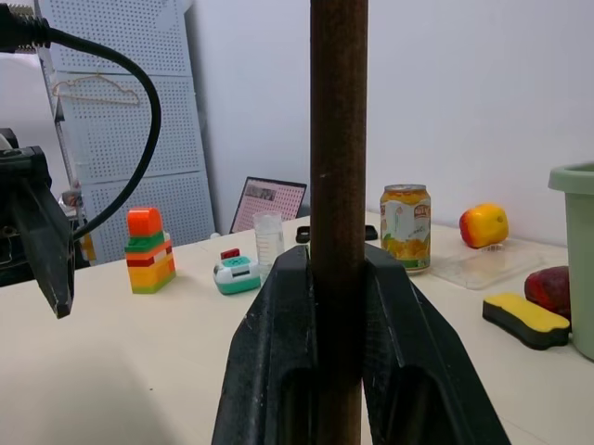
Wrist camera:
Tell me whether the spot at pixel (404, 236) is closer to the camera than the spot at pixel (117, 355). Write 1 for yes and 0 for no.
0
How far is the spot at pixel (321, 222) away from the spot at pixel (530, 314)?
15.1 inches
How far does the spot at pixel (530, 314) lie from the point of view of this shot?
14.4 inches
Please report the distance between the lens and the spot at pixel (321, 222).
3.1 inches
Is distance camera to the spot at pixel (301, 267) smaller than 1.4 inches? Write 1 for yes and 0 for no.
0
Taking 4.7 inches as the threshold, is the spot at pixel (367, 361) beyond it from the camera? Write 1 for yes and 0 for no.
0
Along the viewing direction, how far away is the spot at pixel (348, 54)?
2.8 inches
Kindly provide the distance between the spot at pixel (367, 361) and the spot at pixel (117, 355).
15.2 inches
